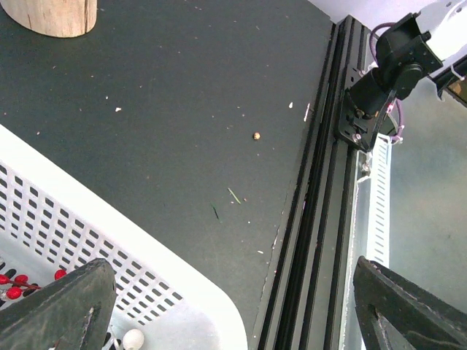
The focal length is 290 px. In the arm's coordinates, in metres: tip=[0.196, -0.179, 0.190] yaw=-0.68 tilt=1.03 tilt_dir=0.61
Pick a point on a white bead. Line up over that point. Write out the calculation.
White bead: pixel (133, 339)
Where the gripper would land: (170, 304)
Error right in the image ≈ -0.012 m
Error up in the image ≈ -0.019 m
Image right, in the arm's axes = (cos(yaw), sin(yaw)) = (cos(-0.68), sin(-0.68)) = (0.778, -0.629)
Image up, in the arm's axes = (-sin(yaw), cos(yaw)) = (0.629, 0.778)
Move = error right × image right + error up × image up = -0.012 × (0.778, -0.629) + (-0.019) × (0.629, 0.778) = (-0.021, -0.007) m
Goal = tip + move = (0.196, -0.179) + (-0.021, -0.007) = (0.175, -0.186) m
Distance to move = √((-0.021)² + (-0.007)²) = 0.022 m
Already lined up (within 0.02 m)? 0.022 ≥ 0.02, so no
